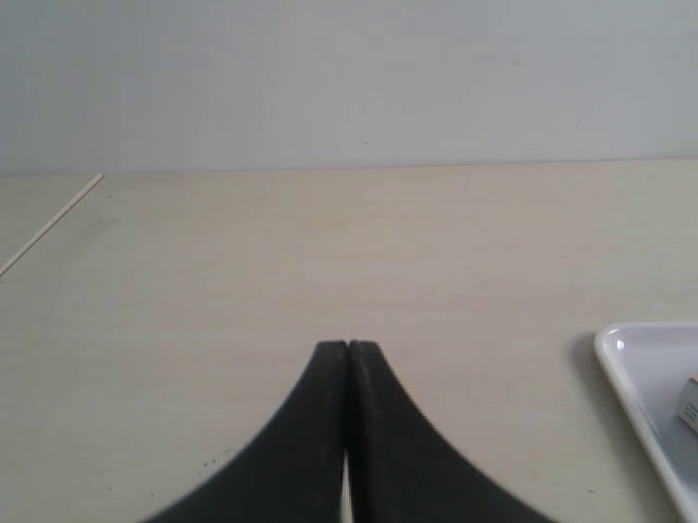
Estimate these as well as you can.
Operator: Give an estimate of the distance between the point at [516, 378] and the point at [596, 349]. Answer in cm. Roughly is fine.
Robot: 6cm.
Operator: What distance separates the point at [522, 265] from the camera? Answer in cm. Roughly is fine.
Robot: 50cm.
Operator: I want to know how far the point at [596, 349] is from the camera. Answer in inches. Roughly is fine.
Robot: 15in.
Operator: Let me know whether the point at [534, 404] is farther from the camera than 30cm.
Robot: Yes.
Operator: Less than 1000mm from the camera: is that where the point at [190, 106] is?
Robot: Yes.
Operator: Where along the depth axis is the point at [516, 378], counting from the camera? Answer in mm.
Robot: 384mm.
